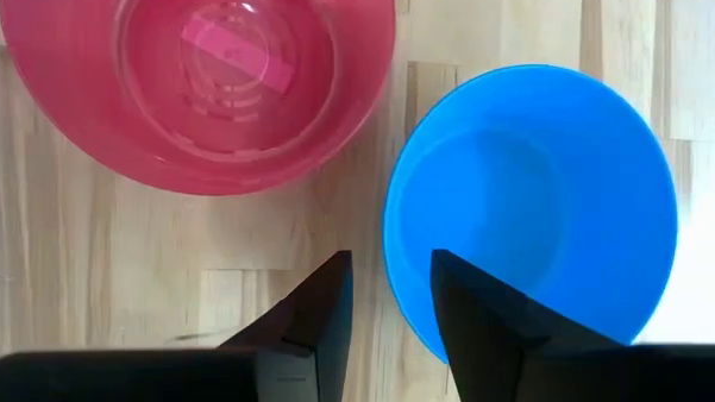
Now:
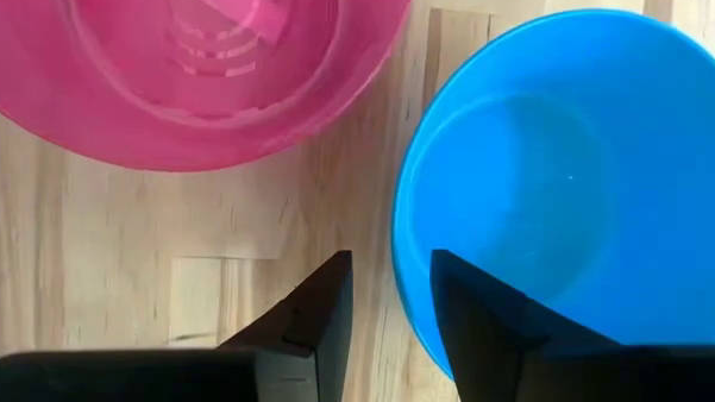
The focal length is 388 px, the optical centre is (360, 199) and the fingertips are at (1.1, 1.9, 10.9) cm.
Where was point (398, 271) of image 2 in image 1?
[389, 275]
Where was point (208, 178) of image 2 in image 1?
[230, 205]
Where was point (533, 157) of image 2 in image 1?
[499, 179]
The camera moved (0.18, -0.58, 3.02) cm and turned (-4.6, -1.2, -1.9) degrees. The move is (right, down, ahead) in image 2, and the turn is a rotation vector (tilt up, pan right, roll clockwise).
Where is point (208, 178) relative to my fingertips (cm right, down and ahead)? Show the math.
Match in image 1: (230, 205)
Lens distortion: small
With the camera's turn undone = (230, 205) rotated by (4.6, 1.2, 1.9) degrees = (239, 170)
Shift in x = 239 - 208 = 31 px
Pixels from centre = 239 - 360 = -121 px
Depth = (focal length * move right - pixels from centre * move ahead) / shift = (388 * 0.18 - (-121) * 3.02) / 31 = (69.84 - (-365.42)) / 31 = 435.26 / 31 = 14.0 cm
Right of the camera = (x - centre x) * depth / focal length = (208 - 360) * 14.0 / 388 = -5.5 cm
Down from the camera = (y - centre y) * depth / focal length = (178 - 199) * 14.0 / 388 = -0.8 cm
Offset = (right, down, depth) - fingertips = (-5.5, -0.8, 14.0) - (1.1, 1.9, 10.9) = (-6.6, -2.7, 3.1) cm
Would closing now pinch that exact spot? no
